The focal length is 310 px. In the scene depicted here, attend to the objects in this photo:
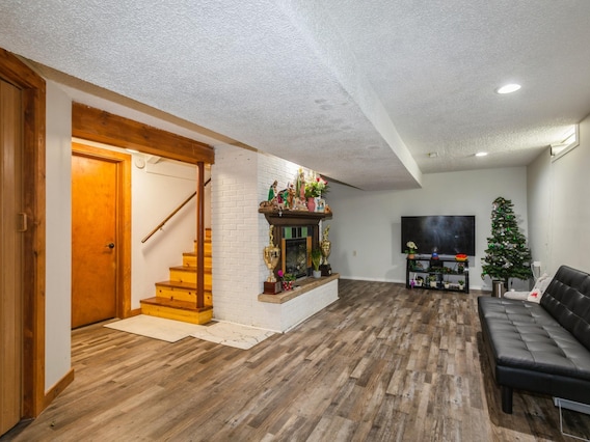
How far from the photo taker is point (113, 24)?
1.27 metres

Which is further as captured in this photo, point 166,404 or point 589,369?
point 166,404

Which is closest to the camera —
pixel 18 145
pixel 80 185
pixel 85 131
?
pixel 18 145

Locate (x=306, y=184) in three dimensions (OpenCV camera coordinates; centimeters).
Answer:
(19, -59, 499)

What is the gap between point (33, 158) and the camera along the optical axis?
2.16m

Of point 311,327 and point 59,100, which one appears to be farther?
point 311,327

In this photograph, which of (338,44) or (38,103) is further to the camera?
(38,103)

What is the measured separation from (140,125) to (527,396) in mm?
4294

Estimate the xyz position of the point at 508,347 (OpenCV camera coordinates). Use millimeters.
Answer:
(1564, 924, 2284)

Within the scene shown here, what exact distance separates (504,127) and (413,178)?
79.2 inches

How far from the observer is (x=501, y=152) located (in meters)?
4.71

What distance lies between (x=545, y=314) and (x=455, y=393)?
4.70 feet

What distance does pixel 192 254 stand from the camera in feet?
16.8

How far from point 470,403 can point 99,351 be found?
3.50m

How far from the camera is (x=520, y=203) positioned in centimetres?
603

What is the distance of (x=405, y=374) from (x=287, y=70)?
104 inches

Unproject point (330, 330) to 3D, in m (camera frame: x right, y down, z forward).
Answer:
(0.45, 1.38, 3.94)

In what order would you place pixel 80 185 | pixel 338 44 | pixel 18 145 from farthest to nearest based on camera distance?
pixel 80 185 > pixel 18 145 > pixel 338 44

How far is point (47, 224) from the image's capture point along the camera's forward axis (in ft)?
7.60

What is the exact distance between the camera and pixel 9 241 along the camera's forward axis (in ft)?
6.66

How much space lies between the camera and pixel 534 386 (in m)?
2.03

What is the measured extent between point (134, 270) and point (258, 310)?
6.45ft

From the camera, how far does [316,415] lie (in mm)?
2200
